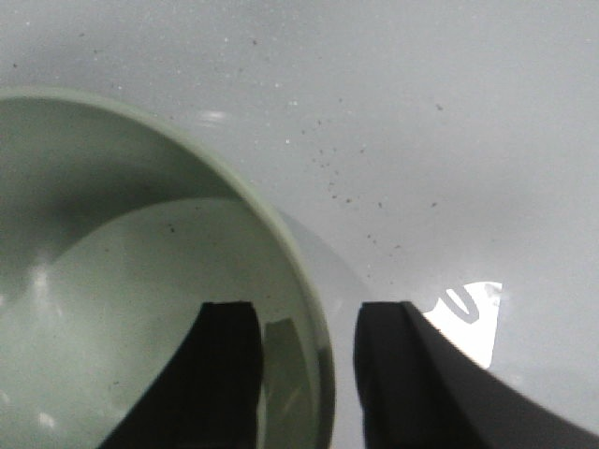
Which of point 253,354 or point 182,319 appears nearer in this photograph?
point 253,354

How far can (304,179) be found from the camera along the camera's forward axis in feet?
0.512

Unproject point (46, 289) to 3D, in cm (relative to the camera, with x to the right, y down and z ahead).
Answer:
(-9.0, 2.7, 16.8)

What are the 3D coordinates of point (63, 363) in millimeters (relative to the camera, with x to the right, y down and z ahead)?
(-86, 55, 171)

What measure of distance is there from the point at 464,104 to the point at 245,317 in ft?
0.316

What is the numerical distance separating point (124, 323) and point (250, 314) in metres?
0.081

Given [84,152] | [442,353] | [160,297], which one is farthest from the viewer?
[160,297]

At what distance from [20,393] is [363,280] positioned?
0.133 meters

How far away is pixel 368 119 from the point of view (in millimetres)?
151

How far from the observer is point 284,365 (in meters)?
0.159

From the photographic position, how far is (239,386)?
8.4 centimetres

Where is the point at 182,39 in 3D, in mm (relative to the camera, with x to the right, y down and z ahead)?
(-38, -58, 154)

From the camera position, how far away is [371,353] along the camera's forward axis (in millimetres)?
94

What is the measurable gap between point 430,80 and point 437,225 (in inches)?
1.84

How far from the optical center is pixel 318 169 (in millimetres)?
155

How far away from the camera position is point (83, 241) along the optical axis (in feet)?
0.539

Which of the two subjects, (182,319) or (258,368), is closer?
(258,368)

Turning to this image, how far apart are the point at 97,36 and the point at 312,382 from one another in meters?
0.138

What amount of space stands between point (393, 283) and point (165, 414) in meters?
0.098

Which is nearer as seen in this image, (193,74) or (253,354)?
(253,354)

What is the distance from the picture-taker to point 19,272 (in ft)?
0.541

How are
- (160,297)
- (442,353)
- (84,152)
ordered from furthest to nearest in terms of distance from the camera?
(160,297) > (84,152) > (442,353)

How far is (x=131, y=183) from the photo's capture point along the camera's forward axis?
0.152m
